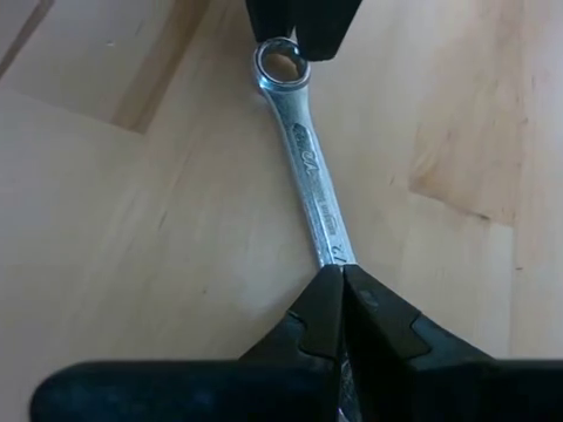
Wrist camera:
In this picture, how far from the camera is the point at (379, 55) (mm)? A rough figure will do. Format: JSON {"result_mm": 132}
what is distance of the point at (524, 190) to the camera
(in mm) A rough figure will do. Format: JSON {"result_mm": 126}
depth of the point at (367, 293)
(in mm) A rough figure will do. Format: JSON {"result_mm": 85}
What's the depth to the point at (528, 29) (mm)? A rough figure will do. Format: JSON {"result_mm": 152}
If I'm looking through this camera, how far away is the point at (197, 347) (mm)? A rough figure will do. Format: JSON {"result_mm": 94}
